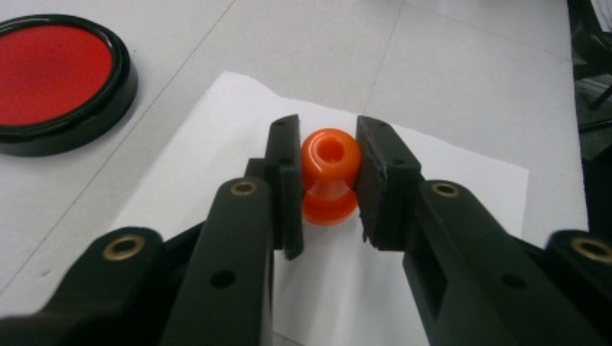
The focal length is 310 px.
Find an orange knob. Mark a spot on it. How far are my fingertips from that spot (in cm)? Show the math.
Where the fingertips would meet: at (319, 159), depth ≈ 10.8 cm
Orange knob: at (329, 147), depth ≈ 10.0 cm
Ahead = object depth - fingertip depth = 10.0 - 10.8 = -0.8 cm
Right of the fingertips ≈ 0.3 cm
Down from the fingertips ≈ -0.3 cm
Distance = √(ahead² + right² + down²) = √((-0.8)² + 0.3² + (-0.3)²) = 0.9 cm
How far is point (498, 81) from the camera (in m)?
0.173
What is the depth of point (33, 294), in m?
0.102
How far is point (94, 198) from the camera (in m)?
0.119
